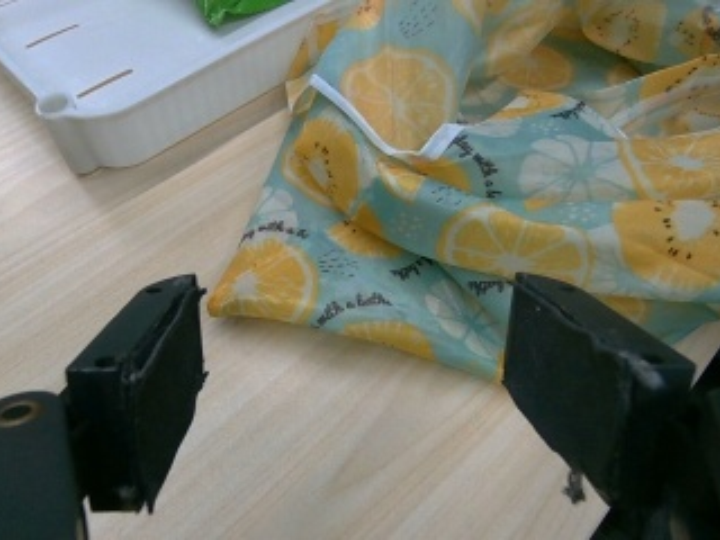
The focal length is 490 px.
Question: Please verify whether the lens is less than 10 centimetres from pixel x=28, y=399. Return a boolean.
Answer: True

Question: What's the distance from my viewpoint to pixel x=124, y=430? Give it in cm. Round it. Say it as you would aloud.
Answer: Six centimetres.

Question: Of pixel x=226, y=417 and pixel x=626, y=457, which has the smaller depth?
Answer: Pixel x=626, y=457.

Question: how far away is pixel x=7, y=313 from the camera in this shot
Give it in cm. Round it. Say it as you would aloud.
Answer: Eighteen centimetres.

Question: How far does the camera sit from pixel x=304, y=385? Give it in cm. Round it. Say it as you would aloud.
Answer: Eighteen centimetres.

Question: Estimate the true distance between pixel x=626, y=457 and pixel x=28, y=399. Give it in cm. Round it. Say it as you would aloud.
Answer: Eight centimetres.

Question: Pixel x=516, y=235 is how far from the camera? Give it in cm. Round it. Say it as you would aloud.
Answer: Seventeen centimetres.

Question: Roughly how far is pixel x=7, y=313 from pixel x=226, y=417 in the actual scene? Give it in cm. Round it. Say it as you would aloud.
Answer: Ten centimetres.

